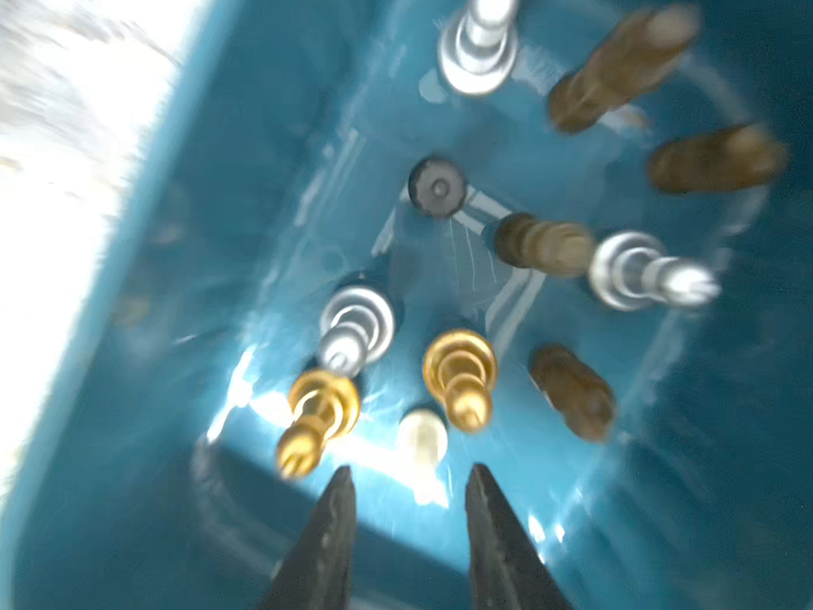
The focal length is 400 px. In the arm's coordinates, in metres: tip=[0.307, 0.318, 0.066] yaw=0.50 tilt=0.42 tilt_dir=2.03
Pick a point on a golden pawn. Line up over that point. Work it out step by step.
Golden pawn: pixel (461, 367)
Spot straight below the gripper: (415, 402)
Error right in the picture ≈ 0.015 m
Error up in the picture ≈ 0.018 m
Picture right, in the arm's axes = (cos(yaw), sin(yaw)) = (cos(0.50), sin(0.50)) = (0.878, 0.479)
Picture up, in the arm's axes = (-sin(yaw), cos(yaw)) = (-0.479, 0.878)
Move = error right * picture right + error up * picture up = 0.015 * (0.878, 0.479) + 0.018 * (-0.479, 0.878) = (0.005, 0.023) m
New position = tip + move = (0.307, 0.318) + (0.005, 0.023) = (0.312, 0.341) m
Distance to move = sqrt(0.005^2 + 0.023^2) = 0.024 m
Lined up already (within 0.02 m)? 0.024 >= 0.02, so no
